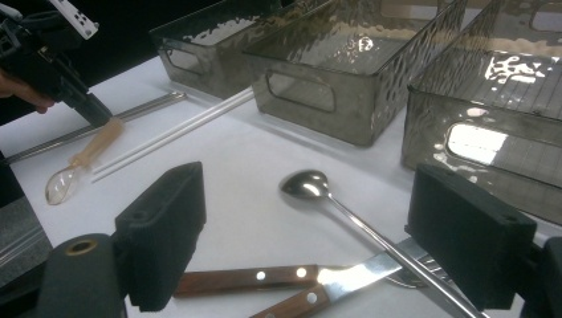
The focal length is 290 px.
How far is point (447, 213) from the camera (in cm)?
8.0
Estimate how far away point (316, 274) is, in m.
0.184
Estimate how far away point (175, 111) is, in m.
0.389
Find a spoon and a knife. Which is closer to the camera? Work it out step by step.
Spoon: at (61, 183), depth ≈ 31.2 cm
Knife: at (333, 281), depth ≈ 18.0 cm
Comparison: 18.0 < 31.2
Closer: knife
